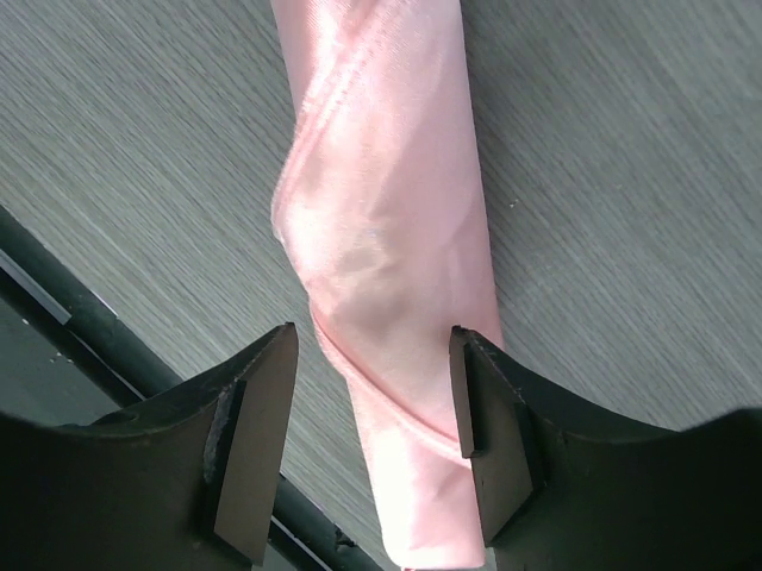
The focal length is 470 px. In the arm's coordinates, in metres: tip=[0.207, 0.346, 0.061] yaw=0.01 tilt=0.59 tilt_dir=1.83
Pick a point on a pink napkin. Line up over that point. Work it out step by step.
Pink napkin: pixel (379, 220)
Going straight down, the gripper lands at: (379, 330)
Offset right in the image: about 0.000 m
Offset up in the image: about 0.038 m
Image right, in the arm's axes = (cos(yaw), sin(yaw)) = (cos(0.01), sin(0.01)) = (1.000, 0.010)
Image up, in the arm's axes = (-sin(yaw), cos(yaw)) = (-0.010, 1.000)
Move = offset right * image right + offset up * image up = 0.000 * (1.000, 0.010) + 0.038 * (-0.010, 1.000) = (0.000, 0.038) m
Target = tip + move = (0.207, 0.346) + (0.000, 0.038) = (0.207, 0.384) m
Distance to move = sqrt(0.000^2 + 0.038^2) = 0.038 m
Already lined up (within 0.02 m)? 0.038 >= 0.02, so no
